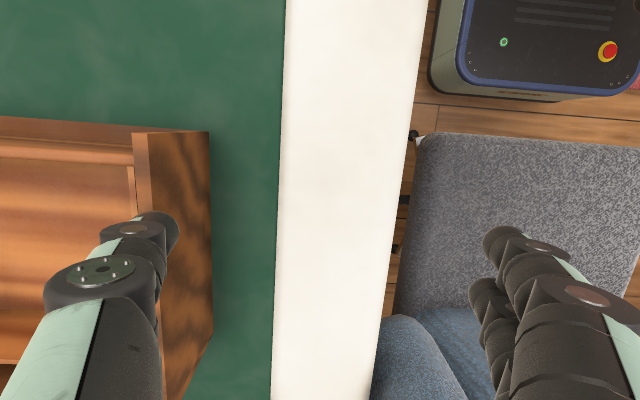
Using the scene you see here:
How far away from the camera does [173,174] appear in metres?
0.179

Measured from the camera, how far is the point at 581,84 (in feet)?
2.373

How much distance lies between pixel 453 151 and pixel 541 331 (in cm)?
43.7

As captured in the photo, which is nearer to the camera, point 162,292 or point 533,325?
point 533,325

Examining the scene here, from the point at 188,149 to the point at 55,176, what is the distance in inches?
5.20

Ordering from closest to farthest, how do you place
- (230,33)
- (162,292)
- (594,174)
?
1. (162,292)
2. (230,33)
3. (594,174)

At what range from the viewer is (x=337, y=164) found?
25.5 cm

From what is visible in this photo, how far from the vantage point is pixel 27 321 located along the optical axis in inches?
9.83

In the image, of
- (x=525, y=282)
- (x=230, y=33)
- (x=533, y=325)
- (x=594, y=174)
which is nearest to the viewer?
(x=533, y=325)

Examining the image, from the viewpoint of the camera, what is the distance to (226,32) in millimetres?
218

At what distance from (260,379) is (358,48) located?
0.340 m

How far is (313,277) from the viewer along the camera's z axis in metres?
0.283

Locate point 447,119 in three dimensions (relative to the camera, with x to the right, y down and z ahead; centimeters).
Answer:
(44.9, -28.4, 98.8)

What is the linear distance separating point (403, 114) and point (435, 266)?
1.151 feet

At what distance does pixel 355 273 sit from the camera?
28.3 centimetres

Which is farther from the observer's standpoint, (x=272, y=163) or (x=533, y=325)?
(x=272, y=163)

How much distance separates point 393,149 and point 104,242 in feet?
0.715

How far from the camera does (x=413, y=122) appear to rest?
3.240 ft

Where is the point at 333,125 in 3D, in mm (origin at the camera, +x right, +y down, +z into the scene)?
(12, -65, 246)

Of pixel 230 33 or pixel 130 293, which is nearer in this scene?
pixel 130 293

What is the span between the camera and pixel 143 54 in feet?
0.724

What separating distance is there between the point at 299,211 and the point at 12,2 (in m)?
0.269

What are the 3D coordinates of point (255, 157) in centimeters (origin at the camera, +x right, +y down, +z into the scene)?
(-5.6, -3.7, 24.3)
